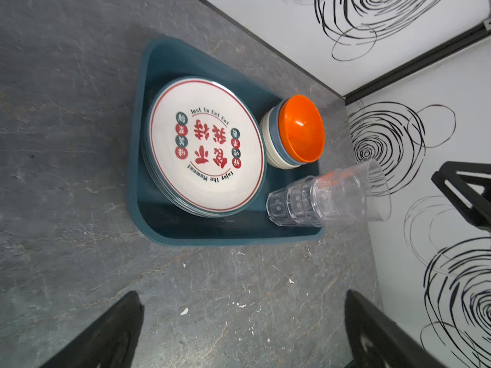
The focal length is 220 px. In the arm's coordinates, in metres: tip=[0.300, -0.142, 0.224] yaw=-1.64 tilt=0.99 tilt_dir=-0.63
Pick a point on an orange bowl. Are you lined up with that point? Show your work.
Orange bowl: pixel (301, 128)
Where the gripper would land if it went straight down: (122, 272)
Error right in the image ≈ 0.258 m
Error up in the image ≈ 0.231 m
Image right, in the arm's axes = (cos(yaw), sin(yaw)) = (cos(-1.64), sin(-1.64)) = (-0.069, -0.998)
Image up, in the arm's axes = (-sin(yaw), cos(yaw)) = (0.998, -0.069)
Move = error right × image right + error up × image up = 0.258 × (-0.069, -0.998) + 0.231 × (0.998, -0.069) = (0.213, -0.273) m
Target = tip + move = (0.300, -0.142) + (0.213, -0.273) = (0.513, -0.415) m
Distance to move = √(0.213² + (-0.273)²) = 0.346 m
Lined up (within 0.02 m)? 0.346 ≥ 0.02, so no
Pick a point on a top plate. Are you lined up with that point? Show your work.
Top plate: pixel (206, 145)
Where the gripper would land if it went straight down: (122, 272)
Error right in the image ≈ 0.083 m
Error up in the image ≈ 0.165 m
Image right, in the arm's axes = (cos(yaw), sin(yaw)) = (cos(-1.64), sin(-1.64)) = (-0.069, -0.998)
Image up, in the arm's axes = (-sin(yaw), cos(yaw)) = (0.998, -0.069)
Move = error right × image right + error up × image up = 0.083 × (-0.069, -0.998) + 0.165 × (0.998, -0.069) = (0.159, -0.094) m
Target = tip + move = (0.300, -0.142) + (0.159, -0.094) = (0.459, -0.236) m
Distance to move = √(0.159² + (-0.094)²) = 0.185 m
Lined up (within 0.02 m)? 0.185 ≥ 0.02, so no
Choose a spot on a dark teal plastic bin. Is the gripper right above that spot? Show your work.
Dark teal plastic bin: pixel (171, 60)
Where the gripper would land if it went straight down: (122, 272)
Error right in the image ≈ 0.010 m
Error up in the image ≈ 0.256 m
Image right, in the arm's axes = (cos(yaw), sin(yaw)) = (cos(-1.64), sin(-1.64)) = (-0.069, -0.998)
Image up, in the arm's axes = (-sin(yaw), cos(yaw)) = (0.998, -0.069)
Move = error right × image right + error up × image up = 0.010 × (-0.069, -0.998) + 0.256 × (0.998, -0.069) = (0.255, -0.028) m
Target = tip + move = (0.300, -0.142) + (0.255, -0.028) = (0.555, -0.170) m
Distance to move = √(0.255² + (-0.028)²) = 0.257 m
Lined up (within 0.02 m)? 0.257 ≥ 0.02, so no
